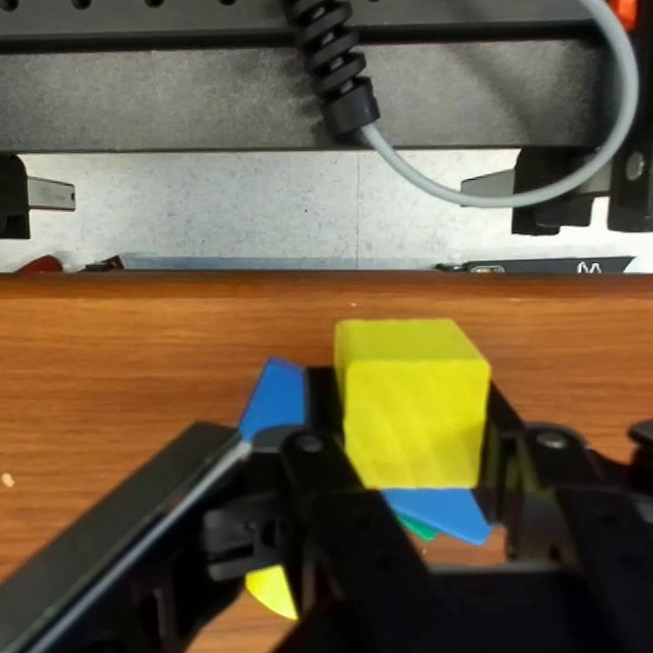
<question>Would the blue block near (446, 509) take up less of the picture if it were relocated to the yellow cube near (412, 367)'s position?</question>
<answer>no</answer>
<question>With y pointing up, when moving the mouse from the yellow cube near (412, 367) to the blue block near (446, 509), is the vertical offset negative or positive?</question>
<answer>negative</answer>
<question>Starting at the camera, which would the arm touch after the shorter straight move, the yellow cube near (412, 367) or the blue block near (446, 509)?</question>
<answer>the yellow cube</answer>
